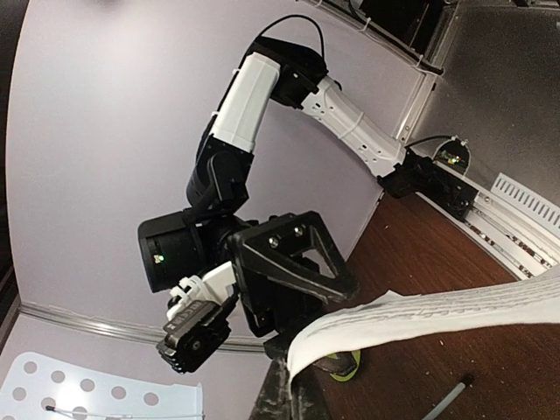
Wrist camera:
The point at x=346, y=238 farther than the point at x=190, y=239 by (inches)?

Approx. 23.3 in

i need the depth for the point at x=445, y=246
I need it in inches.

Approx. 20.6 in

Is the point at x=172, y=59 more remote from the camera than the point at x=491, y=282? Return a boolean.

True

Please tell me the depth of the point at x=205, y=100 as seen from the camera. I need it in inches.

Approx. 22.3 in

distance from camera to the point at x=179, y=80 (inches)?

Approx. 20.9 in

